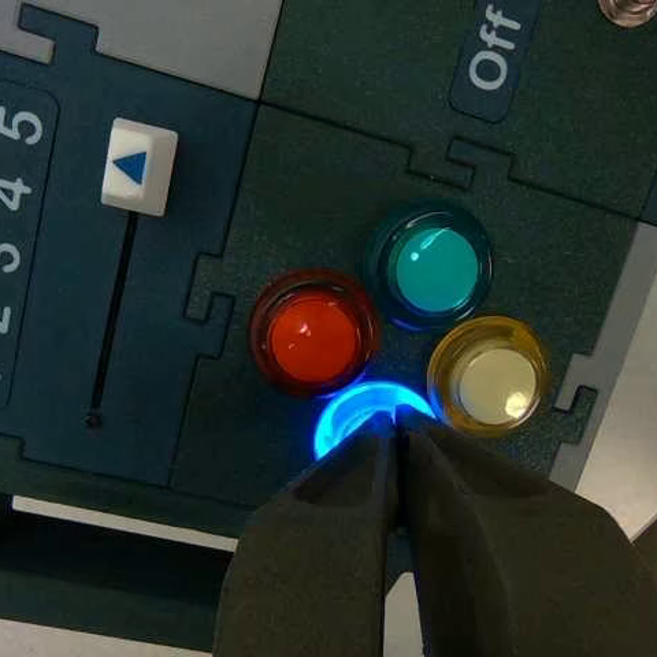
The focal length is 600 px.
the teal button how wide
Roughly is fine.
20 mm
